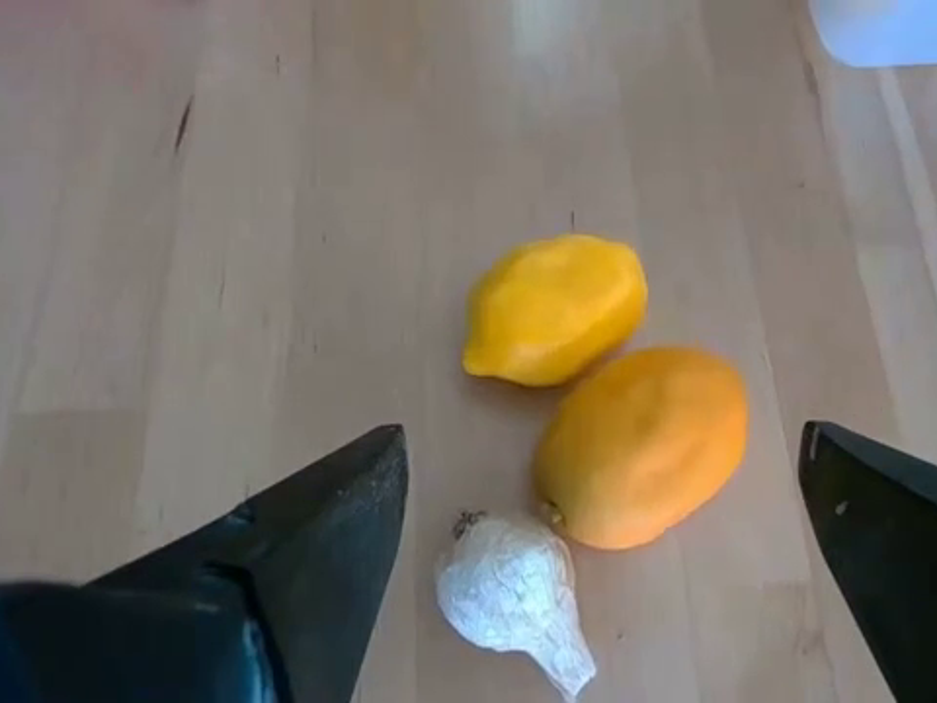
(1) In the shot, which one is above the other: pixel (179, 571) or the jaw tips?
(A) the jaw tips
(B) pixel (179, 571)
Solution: A
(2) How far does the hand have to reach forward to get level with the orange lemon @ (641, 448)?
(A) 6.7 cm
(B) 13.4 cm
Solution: A
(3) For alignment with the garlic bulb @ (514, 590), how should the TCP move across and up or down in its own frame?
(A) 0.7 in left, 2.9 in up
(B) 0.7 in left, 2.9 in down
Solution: B
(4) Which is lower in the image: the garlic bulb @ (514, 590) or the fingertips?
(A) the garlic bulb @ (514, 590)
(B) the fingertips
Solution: A
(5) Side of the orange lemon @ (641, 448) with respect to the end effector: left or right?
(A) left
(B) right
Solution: B
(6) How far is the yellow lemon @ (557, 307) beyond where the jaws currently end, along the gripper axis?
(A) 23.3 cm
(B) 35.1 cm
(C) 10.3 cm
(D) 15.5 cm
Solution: C
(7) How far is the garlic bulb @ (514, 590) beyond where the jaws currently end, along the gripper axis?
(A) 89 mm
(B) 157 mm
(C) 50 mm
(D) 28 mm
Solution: C
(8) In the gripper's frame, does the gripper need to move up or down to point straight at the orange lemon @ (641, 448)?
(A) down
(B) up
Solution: A
